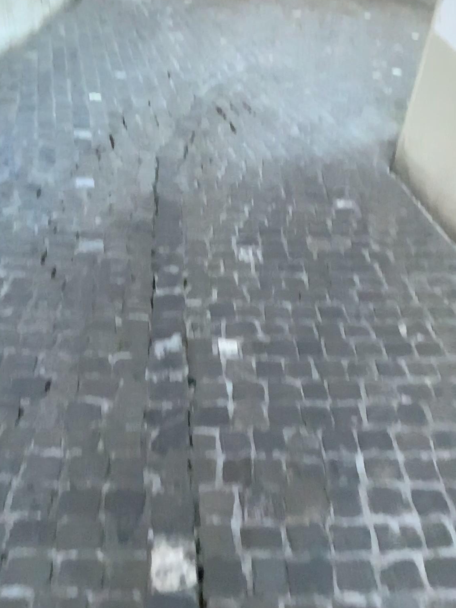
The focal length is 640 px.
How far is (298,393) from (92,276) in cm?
98

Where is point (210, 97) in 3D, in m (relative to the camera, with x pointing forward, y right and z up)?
(4.83, -0.13, 1.56)

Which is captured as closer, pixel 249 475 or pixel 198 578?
pixel 198 578

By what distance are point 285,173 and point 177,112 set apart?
1.23 m

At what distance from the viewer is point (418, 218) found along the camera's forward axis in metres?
3.14

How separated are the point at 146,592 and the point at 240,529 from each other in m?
0.27

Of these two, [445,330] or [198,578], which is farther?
[445,330]

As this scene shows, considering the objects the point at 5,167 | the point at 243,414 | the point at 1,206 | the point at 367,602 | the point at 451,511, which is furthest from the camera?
the point at 5,167

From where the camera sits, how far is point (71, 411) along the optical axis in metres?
1.87

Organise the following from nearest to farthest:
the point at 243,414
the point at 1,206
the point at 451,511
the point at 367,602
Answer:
the point at 367,602 → the point at 451,511 → the point at 243,414 → the point at 1,206

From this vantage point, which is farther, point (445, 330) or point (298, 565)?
point (445, 330)

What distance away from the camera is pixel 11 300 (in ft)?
7.59

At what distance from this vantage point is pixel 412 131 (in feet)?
10.7

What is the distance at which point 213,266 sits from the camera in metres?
2.64

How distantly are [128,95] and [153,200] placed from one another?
184 centimetres

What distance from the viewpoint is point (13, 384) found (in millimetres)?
1942

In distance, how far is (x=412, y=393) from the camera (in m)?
2.03

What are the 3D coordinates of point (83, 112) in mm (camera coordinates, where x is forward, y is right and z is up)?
(4210, -945, 1250)

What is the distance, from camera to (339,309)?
2.42 m

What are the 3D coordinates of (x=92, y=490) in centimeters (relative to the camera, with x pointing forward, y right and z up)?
(164, -34, -47)

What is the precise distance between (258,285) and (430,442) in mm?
957

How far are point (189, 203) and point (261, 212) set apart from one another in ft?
1.19

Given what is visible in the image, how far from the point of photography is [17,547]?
1.48 metres
